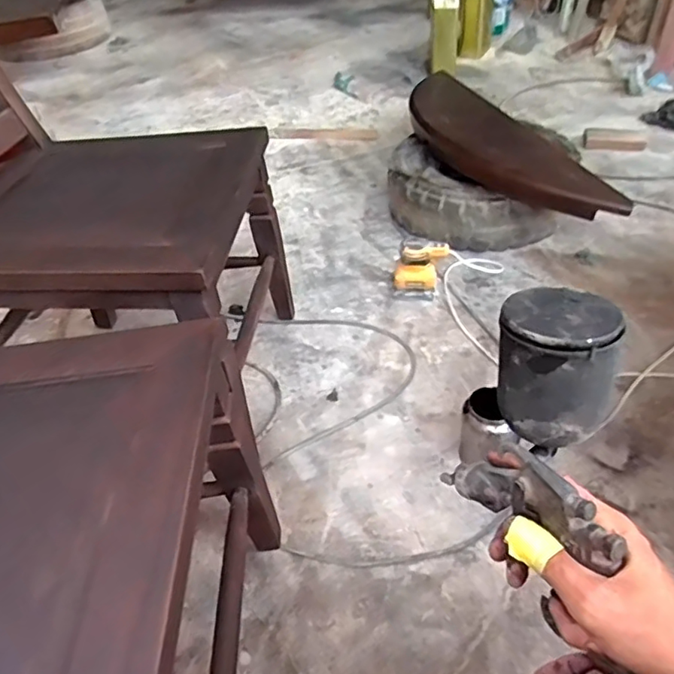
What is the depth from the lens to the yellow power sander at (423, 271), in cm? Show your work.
Edge pixels: (399, 251), (451, 251)
Physical span across the view ≈ 13.4 cm
Span in the image = 451 - 399 = 52 px
Focal length ≈ 570 px
Depth = focal length * physical span / span in the image = 570 * 13.4 / 52 = 146.9 cm
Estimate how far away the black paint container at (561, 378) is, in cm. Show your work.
Edge pixels: (553, 287), (553, 449)
Physical span across the view ≈ 11.3 cm
Span in the image = 449 - 287 = 162 px
Depth = focal length * physical span / span in the image = 570 * 11.3 / 162 = 39.8 cm
